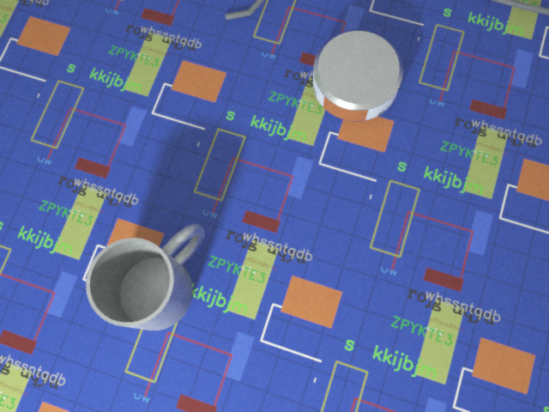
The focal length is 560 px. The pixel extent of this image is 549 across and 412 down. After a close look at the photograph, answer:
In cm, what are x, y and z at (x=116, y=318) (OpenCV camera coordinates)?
(-13.0, 9.2, 46.4)

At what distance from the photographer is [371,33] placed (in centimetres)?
54.4

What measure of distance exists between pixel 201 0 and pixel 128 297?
31.8cm

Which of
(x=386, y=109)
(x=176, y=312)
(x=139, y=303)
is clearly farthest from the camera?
(x=386, y=109)

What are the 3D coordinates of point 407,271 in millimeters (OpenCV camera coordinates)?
(122, 60, 519)

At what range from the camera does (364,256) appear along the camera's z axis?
1.721 ft

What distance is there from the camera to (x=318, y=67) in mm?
537

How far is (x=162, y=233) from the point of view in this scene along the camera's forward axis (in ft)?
1.765

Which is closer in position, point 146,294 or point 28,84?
point 146,294

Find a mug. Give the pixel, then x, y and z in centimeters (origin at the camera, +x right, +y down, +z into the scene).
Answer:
(143, 281), at (-12.1, 7.0, 52.3)

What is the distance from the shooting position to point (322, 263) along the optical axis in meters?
0.525

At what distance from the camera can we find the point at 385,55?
0.537 metres

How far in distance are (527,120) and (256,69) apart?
274 mm

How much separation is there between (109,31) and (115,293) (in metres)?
0.280

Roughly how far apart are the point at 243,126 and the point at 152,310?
0.648 ft

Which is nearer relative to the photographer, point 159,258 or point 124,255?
point 124,255

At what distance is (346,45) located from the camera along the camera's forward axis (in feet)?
1.776

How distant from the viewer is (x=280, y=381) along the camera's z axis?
0.499 meters
